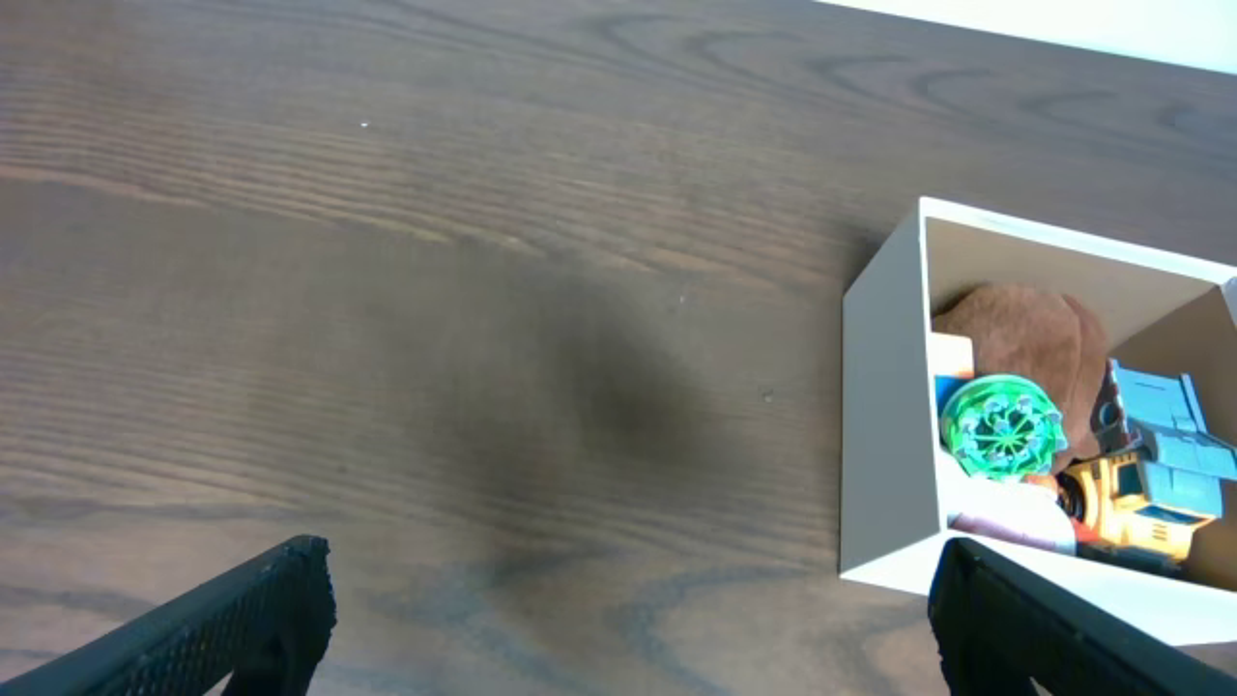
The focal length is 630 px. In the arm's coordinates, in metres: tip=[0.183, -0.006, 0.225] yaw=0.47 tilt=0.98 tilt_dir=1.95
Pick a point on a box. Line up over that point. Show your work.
Box: at (1162, 296)
Where the gripper would land: (555, 664)
Error right in the image ≈ 0.338 m
Error up in the image ≈ 0.191 m
Image right, in the arm's axes = (cos(yaw), sin(yaw)) = (cos(0.47), sin(0.47)) = (0.892, 0.453)
Image up, in the arm's axes = (-sin(yaw), cos(yaw)) = (-0.453, 0.892)
Move = error right × image right + error up × image up = 0.338 × (0.892, 0.453) + 0.191 × (-0.453, 0.892) = (0.215, 0.323) m
New position = tip + move = (0.183, -0.006) + (0.215, 0.323) = (0.398, 0.317) m
Length of the move = √(0.215² + 0.323²) = 0.388 m
Lined up before moving (within 0.02 m)? 0.388 ≥ 0.02, so no
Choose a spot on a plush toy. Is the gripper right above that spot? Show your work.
Plush toy: at (1036, 335)
Where the gripper would land: (555, 664)
Error right in the image ≈ 0.239 m
Error up in the image ≈ 0.152 m
Image right, in the arm's axes = (cos(yaw), sin(yaw)) = (cos(0.47), sin(0.47)) = (0.892, 0.453)
Image up, in the arm's axes = (-sin(yaw), cos(yaw)) = (-0.453, 0.892)
Move = error right × image right + error up × image up = 0.239 × (0.892, 0.453) + 0.152 × (-0.453, 0.892) = (0.144, 0.244) m
New position = tip + move = (0.183, -0.006) + (0.144, 0.244) = (0.327, 0.238) m
Length of the move = √(0.144² + 0.244²) = 0.283 m
Lined up (within 0.02 m)? 0.283 ≥ 0.02, so no
